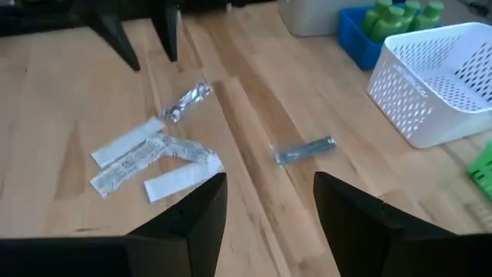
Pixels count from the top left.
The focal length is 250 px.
1. Which direction, left or right, aligns the end effector with the green plastic basket at x=480, y=166? Use a full sentence.
In the photo, the green plastic basket at x=480, y=166 is found to the right of the gripper.
2. Robot self-check: advance 33 cm in gripper direction; still short of the green plastic basket at x=480, y=166?
No
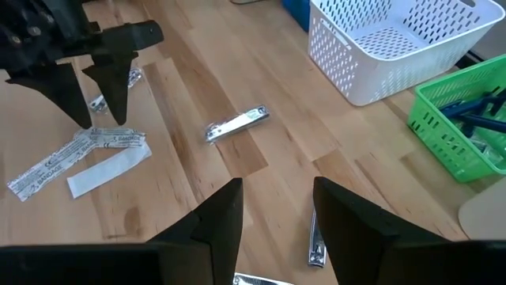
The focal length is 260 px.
3. Which direction, left or right, aligns the end effector with the white basket at x=387, y=43? Use a full sentence.
In the photo, the white basket at x=387, y=43 is found to the right of the gripper.
4. Robot self-check: advance 15 cm in gripper direction; still short of the white basket at x=387, y=43?
Yes
